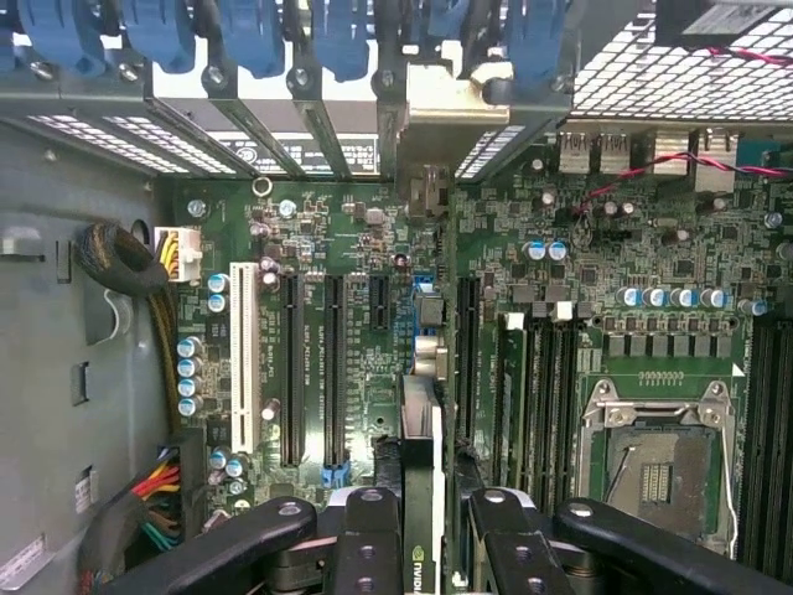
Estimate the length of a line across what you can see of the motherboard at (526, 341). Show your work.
True span: about 27.7 cm
Edge pixels: (178, 311), (754, 361)
Apparent span = sqrt((754 - 178)^2 + (361 - 311)^2) = 578 px
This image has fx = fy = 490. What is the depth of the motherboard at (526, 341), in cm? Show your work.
Distance = focal length * true span / apparent span = 490 * 27.7 / 578 = 23.5 cm
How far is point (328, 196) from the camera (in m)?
0.225
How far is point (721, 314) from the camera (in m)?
0.232
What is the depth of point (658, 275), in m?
0.230
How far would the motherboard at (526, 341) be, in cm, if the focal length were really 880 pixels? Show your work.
Distance = focal length * true span / apparent span = 880 * 27.7 / 578 = 42.2 cm
